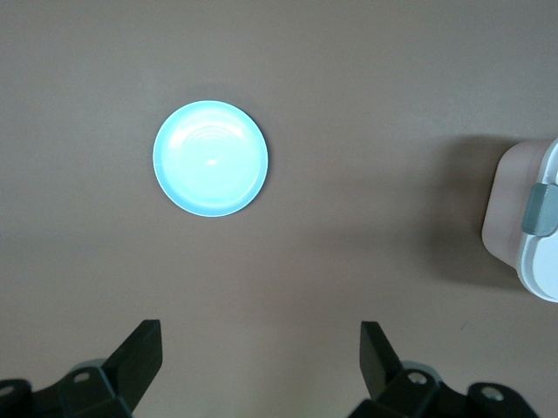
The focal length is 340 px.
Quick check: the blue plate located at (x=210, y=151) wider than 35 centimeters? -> No
